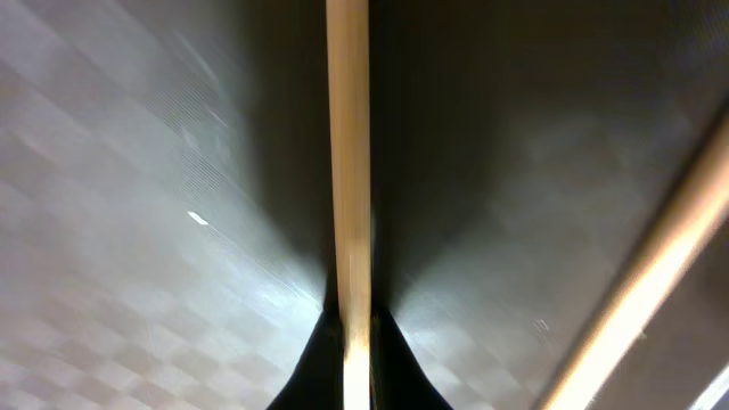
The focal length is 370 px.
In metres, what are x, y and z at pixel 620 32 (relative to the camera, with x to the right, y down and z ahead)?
(0.043, -0.028, 0.060)

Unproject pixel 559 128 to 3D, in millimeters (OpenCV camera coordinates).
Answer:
(37, -14, 69)

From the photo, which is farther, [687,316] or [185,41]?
[687,316]

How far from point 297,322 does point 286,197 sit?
0.038 m

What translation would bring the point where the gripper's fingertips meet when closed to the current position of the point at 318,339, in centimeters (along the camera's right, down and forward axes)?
(-0.9, -0.6, -1.7)

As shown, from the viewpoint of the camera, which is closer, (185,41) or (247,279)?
(185,41)

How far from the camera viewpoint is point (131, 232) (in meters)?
0.085

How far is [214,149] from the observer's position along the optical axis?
73 millimetres

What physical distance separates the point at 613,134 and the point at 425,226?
4.0 centimetres

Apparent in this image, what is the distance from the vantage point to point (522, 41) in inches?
2.43

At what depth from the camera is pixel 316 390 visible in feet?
0.204

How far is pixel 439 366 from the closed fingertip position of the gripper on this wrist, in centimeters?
2.7

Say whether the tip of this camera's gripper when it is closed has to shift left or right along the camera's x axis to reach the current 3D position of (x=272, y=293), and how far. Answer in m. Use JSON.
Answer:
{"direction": "left", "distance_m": 0.022}

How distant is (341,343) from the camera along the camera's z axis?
0.081 meters

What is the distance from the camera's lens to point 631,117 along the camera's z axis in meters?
0.067

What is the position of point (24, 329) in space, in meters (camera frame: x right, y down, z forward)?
(-0.095, 0.036, 0.103)

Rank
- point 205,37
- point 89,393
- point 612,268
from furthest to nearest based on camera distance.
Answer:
point 89,393 > point 612,268 > point 205,37

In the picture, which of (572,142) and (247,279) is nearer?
(572,142)

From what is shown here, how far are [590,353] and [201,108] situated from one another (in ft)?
0.373

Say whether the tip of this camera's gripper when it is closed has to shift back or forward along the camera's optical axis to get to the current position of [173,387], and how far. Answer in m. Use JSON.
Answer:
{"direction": "forward", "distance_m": 0.020}

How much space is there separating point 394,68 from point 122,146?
56mm

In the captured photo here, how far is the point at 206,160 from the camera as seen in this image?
0.075 m

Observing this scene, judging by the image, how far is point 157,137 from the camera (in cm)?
7.2

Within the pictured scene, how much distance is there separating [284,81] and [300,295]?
0.052 m

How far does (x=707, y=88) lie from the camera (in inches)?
2.53

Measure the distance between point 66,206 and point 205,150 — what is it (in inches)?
1.46

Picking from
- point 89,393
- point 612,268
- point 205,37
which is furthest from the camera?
point 89,393
